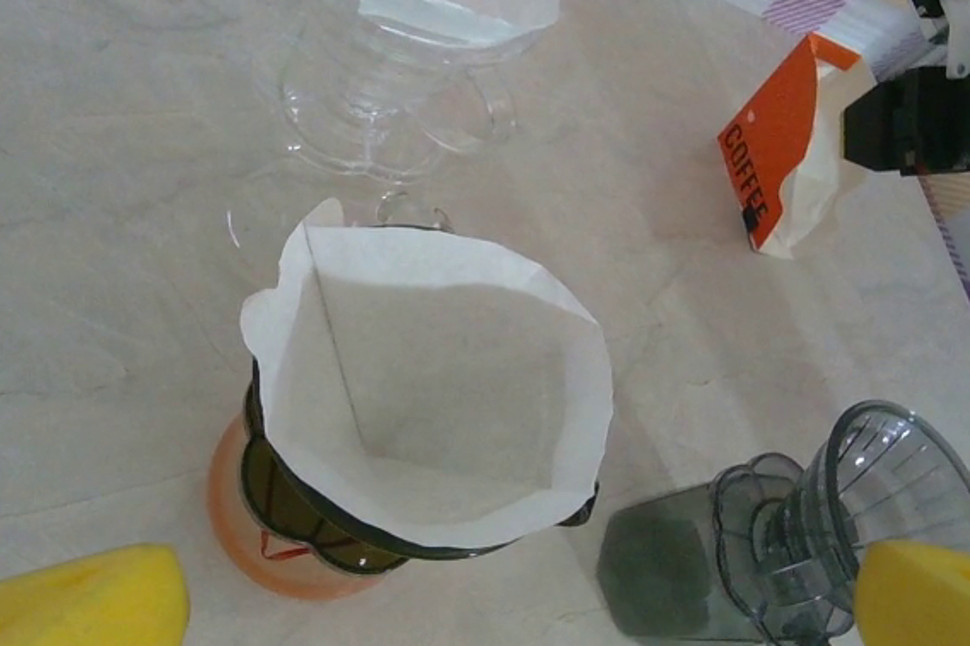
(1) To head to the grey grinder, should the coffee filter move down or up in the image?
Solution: down
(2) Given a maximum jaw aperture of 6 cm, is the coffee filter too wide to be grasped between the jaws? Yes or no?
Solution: yes
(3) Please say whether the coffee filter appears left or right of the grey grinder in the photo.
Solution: left
